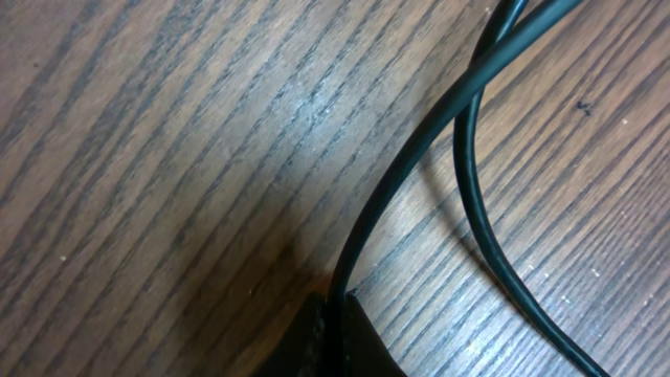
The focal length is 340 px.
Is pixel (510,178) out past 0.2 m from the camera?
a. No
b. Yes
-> a.
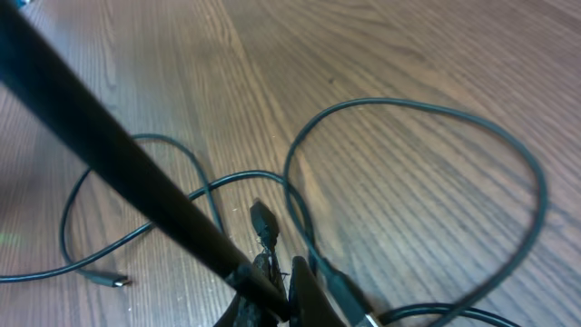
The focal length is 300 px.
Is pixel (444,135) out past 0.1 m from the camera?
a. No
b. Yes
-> b.
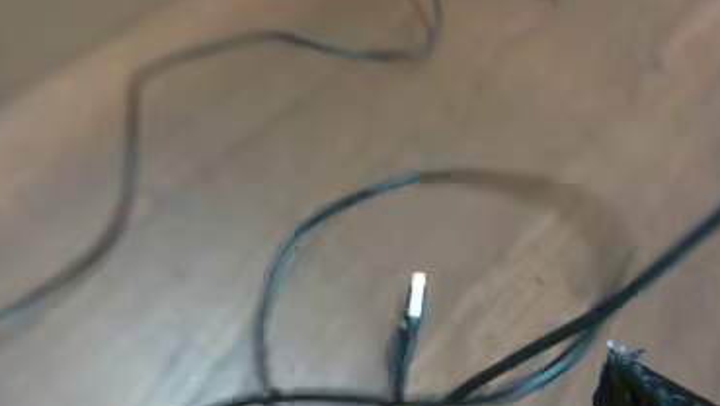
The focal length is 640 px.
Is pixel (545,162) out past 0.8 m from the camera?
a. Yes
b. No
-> b.
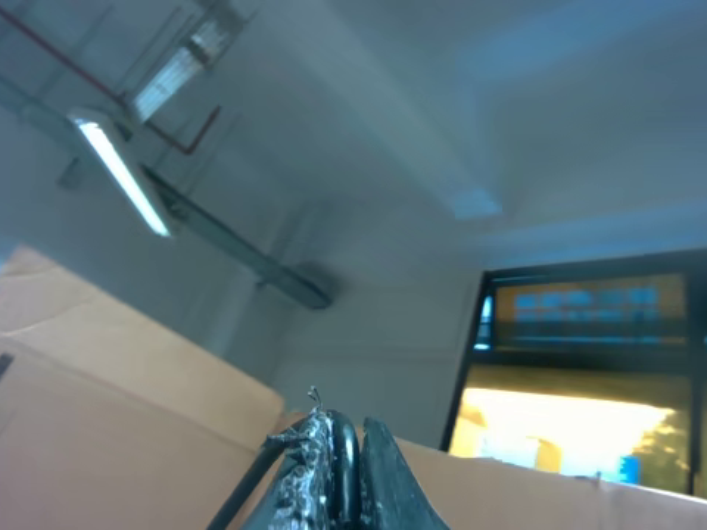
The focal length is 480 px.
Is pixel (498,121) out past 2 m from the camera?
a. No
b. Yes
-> b.
